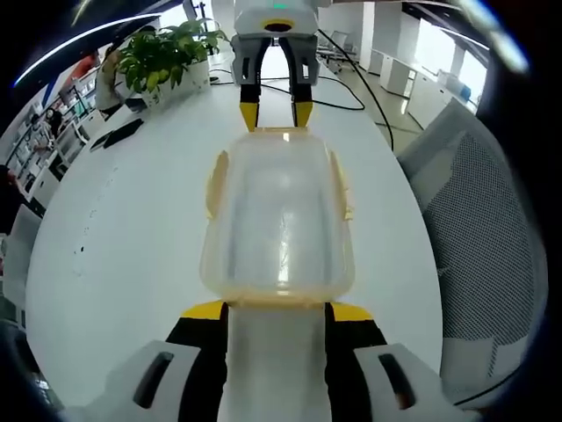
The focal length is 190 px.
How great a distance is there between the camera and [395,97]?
95.14 inches

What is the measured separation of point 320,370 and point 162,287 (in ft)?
0.636

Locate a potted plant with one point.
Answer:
(168,53)

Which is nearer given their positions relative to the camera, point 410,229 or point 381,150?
point 410,229

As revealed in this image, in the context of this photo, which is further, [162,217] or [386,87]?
[386,87]

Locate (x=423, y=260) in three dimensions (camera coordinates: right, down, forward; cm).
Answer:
(18.7, 5.6, 18.1)

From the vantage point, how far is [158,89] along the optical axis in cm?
40.6

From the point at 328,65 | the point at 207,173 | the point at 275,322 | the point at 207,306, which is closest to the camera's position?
the point at 207,306

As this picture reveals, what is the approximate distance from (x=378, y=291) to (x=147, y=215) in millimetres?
321

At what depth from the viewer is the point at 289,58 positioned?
0.507 ft

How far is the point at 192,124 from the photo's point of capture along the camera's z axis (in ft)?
1.169

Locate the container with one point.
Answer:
[277, 215]

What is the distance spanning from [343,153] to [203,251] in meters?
0.254

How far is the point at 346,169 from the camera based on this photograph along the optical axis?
26.0 centimetres

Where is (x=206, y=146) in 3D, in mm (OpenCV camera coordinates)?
(-130, -129, 303)

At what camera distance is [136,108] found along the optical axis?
465 millimetres

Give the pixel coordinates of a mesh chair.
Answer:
[479,237]

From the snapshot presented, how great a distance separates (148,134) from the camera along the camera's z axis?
36.5 centimetres

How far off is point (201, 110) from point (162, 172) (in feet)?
0.761

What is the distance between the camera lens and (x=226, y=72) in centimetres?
60.6
